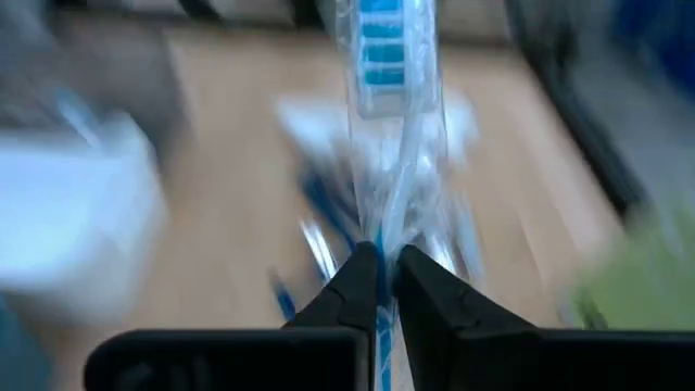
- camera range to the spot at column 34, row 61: 39.3 cm
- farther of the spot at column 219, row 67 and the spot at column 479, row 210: the spot at column 219, row 67
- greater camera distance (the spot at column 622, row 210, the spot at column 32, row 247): the spot at column 622, row 210
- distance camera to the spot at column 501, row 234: 33.3 cm
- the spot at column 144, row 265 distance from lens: 28.3 cm
